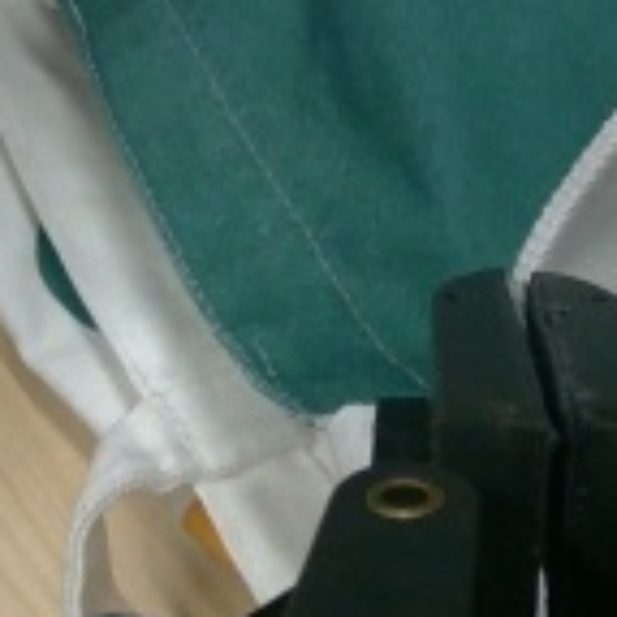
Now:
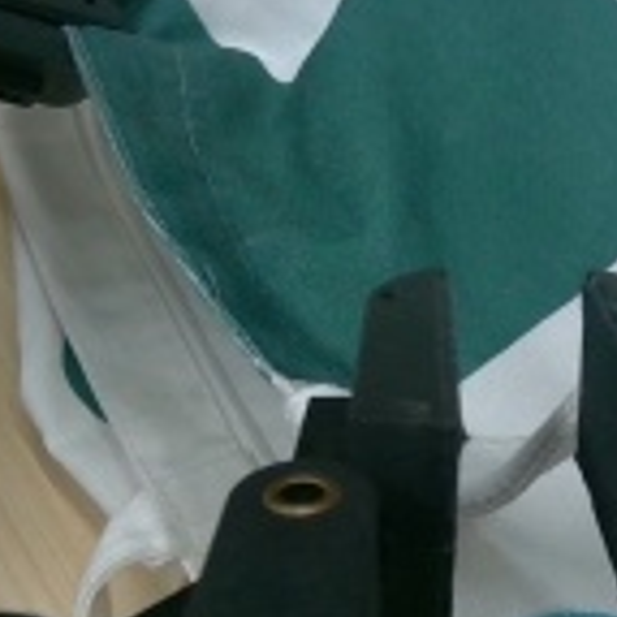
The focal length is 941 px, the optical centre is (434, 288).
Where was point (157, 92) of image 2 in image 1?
moved
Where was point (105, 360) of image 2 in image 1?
[92, 255]
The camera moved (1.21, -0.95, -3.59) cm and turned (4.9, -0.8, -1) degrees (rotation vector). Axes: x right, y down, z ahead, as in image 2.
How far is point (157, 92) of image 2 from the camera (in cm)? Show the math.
In image 1: it moved, so can't triangulate
Estimated depth ≈ 19.9 cm
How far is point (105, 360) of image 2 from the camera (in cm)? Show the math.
In image 1: (92, 255)
Lens distortion: small
Without the rotation = (92, 255) rotated by (-4.9, 0.8, 1) degrees = (107, 330)
Disparity in y = 330 - 360 = -30 px
Pixels from centre = 330 - 288 = 42 px
Depth = (focal length * move down - pixels from centre * move ahead) / disparity = (941 * (-0.95) - 42 * (-3.59)) / (-30) = (-893.95 - (-150.78)) / (-30) = -743.17 / (-30) = 24.8 cm
